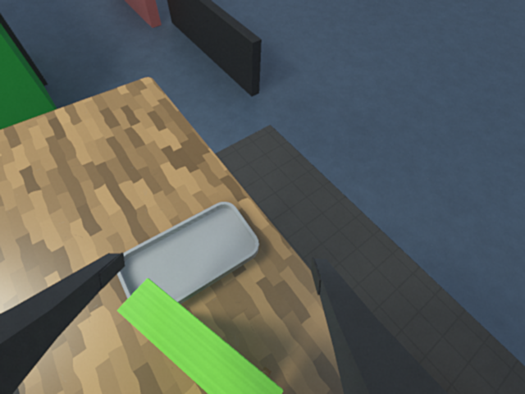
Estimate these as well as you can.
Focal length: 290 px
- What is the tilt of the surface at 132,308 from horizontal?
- about 0 deg
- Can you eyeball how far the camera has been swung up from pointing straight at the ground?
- about 32 deg
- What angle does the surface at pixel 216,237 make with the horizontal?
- about 0 deg
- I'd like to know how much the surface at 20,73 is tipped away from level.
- about 90 deg
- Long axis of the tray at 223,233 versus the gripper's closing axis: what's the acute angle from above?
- about 36 deg
